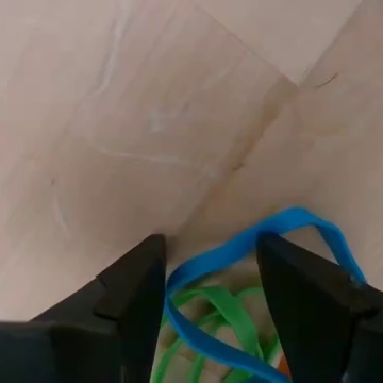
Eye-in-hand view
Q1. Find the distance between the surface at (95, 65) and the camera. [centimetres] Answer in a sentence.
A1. Looking through the camera, the surface at (95, 65) is about 8.7 centimetres away.

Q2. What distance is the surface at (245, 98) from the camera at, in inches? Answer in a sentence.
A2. Measured from the camera, the surface at (245, 98) is 3.6 inches away.

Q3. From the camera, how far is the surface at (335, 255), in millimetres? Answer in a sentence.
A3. The surface at (335, 255) appears at a camera distance of 106 millimetres.

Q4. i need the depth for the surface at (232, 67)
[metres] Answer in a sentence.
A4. The z-distance from the camera to the surface at (232, 67) is 0.089 metres.

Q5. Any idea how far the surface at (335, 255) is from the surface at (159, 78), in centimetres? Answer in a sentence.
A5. In the real scene, the surface at (335, 255) and the surface at (159, 78) are separated by 7.3 centimetres, point to point.

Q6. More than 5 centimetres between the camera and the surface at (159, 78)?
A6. Yep.

